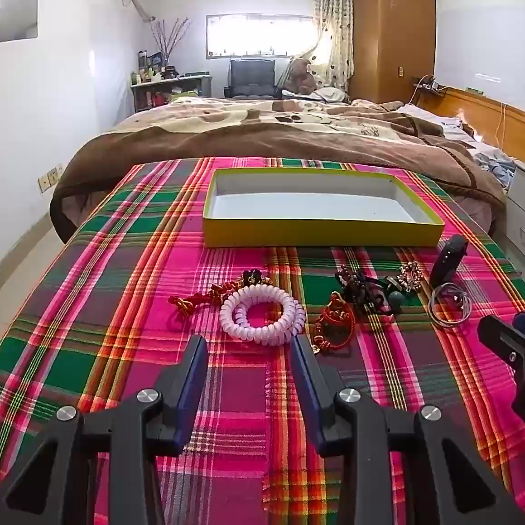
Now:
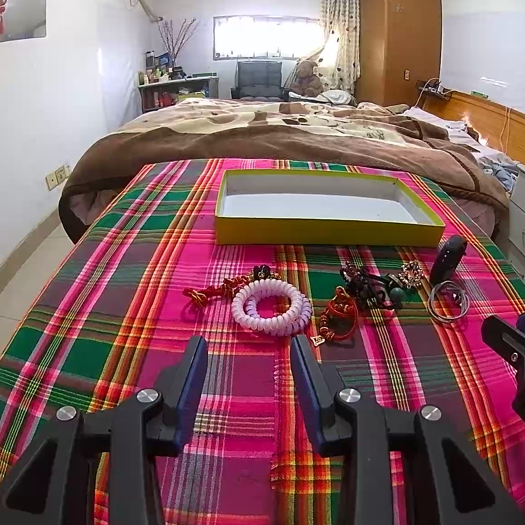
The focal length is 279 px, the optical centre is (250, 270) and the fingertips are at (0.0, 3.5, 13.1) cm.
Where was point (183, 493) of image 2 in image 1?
[171, 514]
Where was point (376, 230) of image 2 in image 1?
[372, 230]
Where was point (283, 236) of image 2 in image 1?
[275, 237]
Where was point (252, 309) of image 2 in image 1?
[242, 317]
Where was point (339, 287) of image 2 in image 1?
[335, 293]
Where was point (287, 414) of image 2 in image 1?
[279, 431]
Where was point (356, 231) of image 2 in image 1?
[351, 231]
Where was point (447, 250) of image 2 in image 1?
[448, 251]
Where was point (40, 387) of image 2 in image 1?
[25, 401]
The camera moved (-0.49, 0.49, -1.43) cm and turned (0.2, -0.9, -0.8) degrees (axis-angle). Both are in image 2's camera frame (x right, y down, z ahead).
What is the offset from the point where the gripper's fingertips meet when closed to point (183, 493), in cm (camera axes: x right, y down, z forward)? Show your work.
Match in image 1: (171, 514)
Lens distortion: too large to triangulate
Depth by eye ≈ 11.6 cm
Right of the camera ≈ -3.8 cm
Down from the camera ≈ 12.6 cm
From the fingertips = (right, down, depth) - fingertips = (-3.8, 12.6, 11.6) - (0.0, 3.5, 13.1) = (-3.8, 9.1, -1.5) cm
Between the fingers? no
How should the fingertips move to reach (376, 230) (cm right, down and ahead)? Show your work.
Match in image 1: (372, 230)
Lens distortion: too large to triangulate
Depth by eye ≈ 28.4 cm
Right of the camera ≈ 13.8 cm
Down from the camera ≈ -4.4 cm
From the fingertips = (right, down, depth) - fingertips = (13.8, -4.4, 28.4) - (0.0, 3.5, 13.1) = (13.8, -7.9, 15.3) cm
Between the fingers? no
